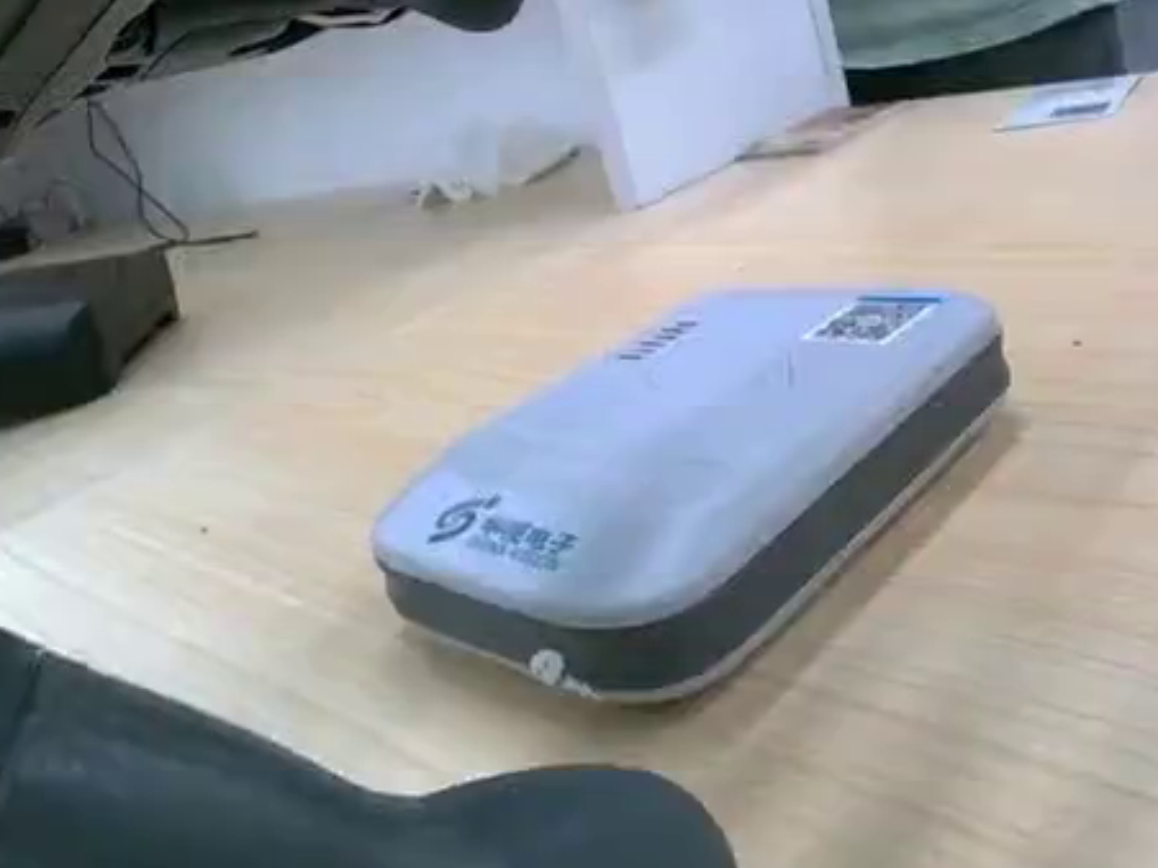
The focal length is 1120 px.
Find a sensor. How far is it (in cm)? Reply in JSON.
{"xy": [697, 468], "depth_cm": 19.5}
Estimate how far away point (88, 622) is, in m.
0.265
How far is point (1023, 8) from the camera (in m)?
0.699
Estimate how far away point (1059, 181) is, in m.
0.416
